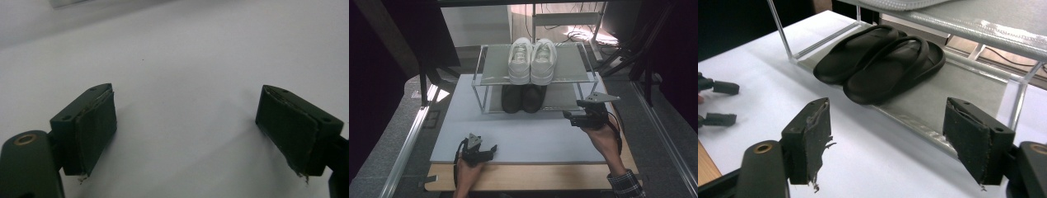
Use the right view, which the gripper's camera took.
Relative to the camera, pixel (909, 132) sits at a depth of 309mm.
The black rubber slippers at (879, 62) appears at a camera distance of 386mm.
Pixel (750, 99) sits 361mm from the camera.
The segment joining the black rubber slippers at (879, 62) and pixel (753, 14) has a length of 934mm.
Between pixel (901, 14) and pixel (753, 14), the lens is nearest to pixel (901, 14).
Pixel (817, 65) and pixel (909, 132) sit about 232mm from each other.
